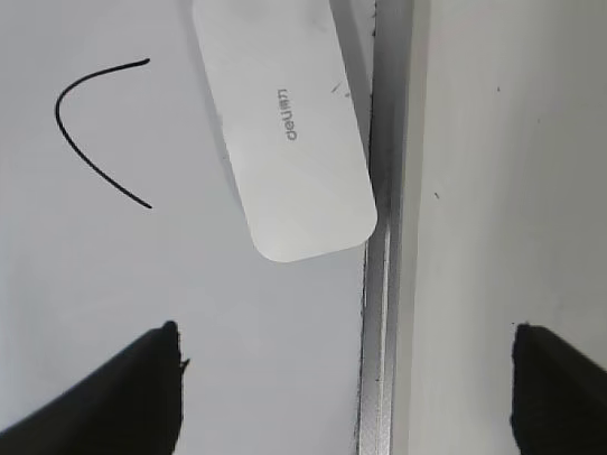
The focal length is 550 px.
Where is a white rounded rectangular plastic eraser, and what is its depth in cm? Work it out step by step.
Pixel: (270, 50)
Edge pixels: (224, 135), (351, 106)
Size in pixels = sqrt((351 - 224)^2 + (135 - 106)^2) = 130 px
Real size: about 6.2 cm
Distance from the camera = focal length * real size / size in pixels = 550 * 6.2 / 130 = 26.2 cm
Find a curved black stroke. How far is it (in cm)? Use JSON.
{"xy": [142, 62], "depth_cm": 29.0}
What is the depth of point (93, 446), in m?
0.080
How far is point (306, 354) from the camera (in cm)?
31.2
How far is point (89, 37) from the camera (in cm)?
28.7
